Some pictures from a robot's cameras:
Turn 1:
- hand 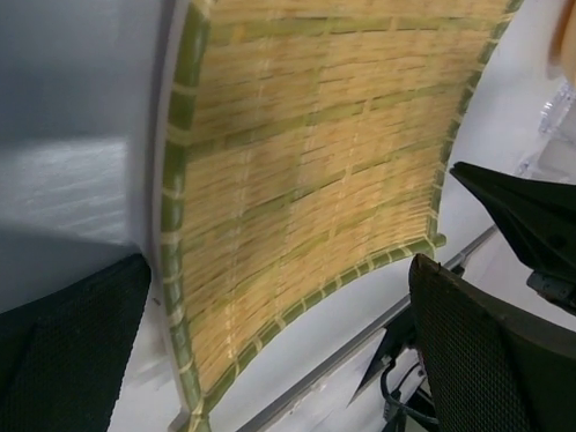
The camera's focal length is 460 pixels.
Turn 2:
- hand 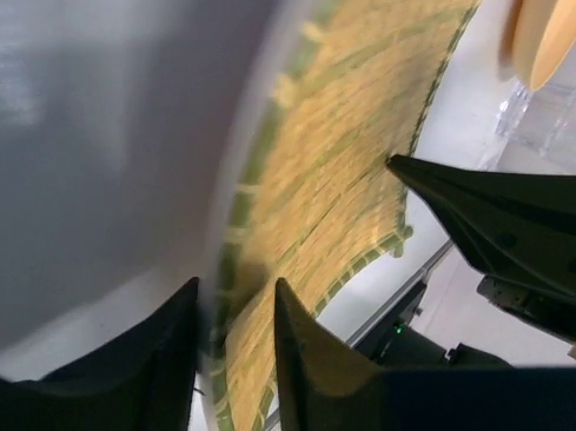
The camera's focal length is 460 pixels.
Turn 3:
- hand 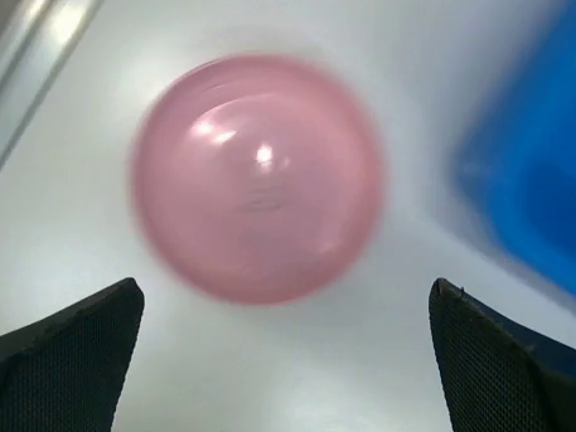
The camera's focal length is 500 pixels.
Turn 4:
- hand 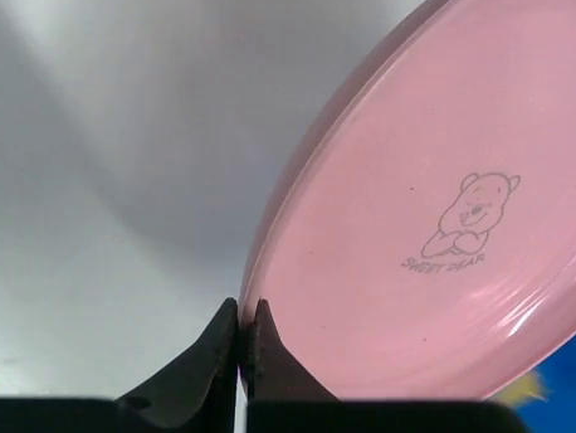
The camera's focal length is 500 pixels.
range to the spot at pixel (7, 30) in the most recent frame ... 211 mm
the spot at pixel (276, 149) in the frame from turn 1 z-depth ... 162 mm
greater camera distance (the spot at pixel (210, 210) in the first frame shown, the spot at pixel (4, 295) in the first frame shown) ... the spot at pixel (210, 210) in the first frame shown
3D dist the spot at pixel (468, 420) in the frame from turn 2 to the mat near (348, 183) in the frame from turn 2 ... 188 mm
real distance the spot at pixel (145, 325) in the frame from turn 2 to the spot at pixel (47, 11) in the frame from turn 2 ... 66 mm
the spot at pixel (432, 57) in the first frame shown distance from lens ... 214 mm
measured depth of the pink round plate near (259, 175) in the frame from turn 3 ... 417 mm
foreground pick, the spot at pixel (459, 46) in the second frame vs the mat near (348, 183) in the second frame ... the mat near (348, 183) in the second frame
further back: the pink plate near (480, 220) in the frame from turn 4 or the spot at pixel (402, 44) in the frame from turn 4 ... the pink plate near (480, 220) in the frame from turn 4
